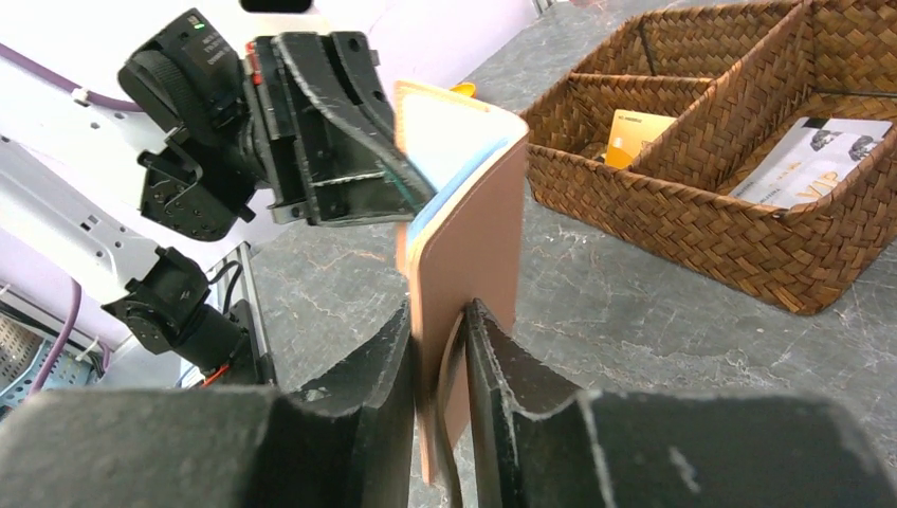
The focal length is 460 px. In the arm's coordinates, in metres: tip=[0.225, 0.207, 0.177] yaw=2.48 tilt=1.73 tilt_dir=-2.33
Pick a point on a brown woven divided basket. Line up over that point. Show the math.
Brown woven divided basket: pixel (813, 69)
Where the gripper would land: (596, 497)
Error right in the image ≈ 0.243 m
Error up in the image ≈ 0.248 m
Image right, in the arm's axes = (cos(yaw), sin(yaw)) = (cos(2.48), sin(2.48)) = (-0.789, 0.614)
Image up, in the arm's axes = (-sin(yaw), cos(yaw)) = (-0.614, -0.789)
Move = error right · image right + error up · image up = 0.243 · (-0.789, 0.614) + 0.248 · (-0.614, -0.789) = (-0.344, -0.046) m
Goal = tip + move = (0.225, 0.207) + (-0.344, -0.046) = (-0.119, 0.161) m
Length of the move = √((-0.344)² + (-0.046)²) = 0.347 m
Lined up before the move (within 0.02 m)? 0.347 ≥ 0.02, so no
